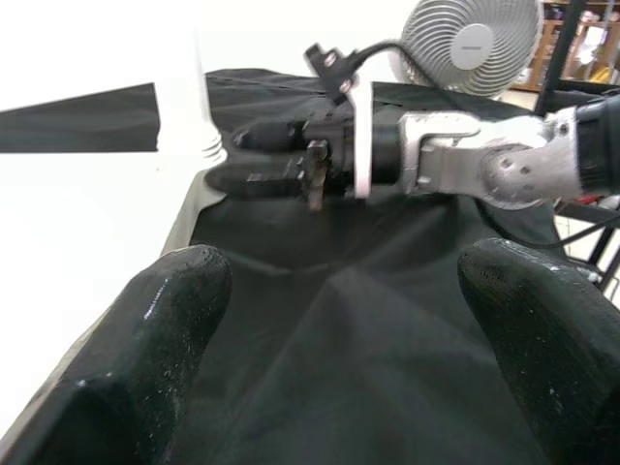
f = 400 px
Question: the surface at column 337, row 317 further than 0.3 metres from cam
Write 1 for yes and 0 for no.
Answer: 0

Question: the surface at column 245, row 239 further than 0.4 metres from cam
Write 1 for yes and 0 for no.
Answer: 0

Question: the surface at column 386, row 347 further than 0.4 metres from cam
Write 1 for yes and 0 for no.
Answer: 0

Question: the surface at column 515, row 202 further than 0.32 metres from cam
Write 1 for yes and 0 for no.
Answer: 0

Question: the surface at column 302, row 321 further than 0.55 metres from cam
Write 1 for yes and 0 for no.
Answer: 0

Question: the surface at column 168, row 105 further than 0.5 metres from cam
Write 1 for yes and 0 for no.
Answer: 0

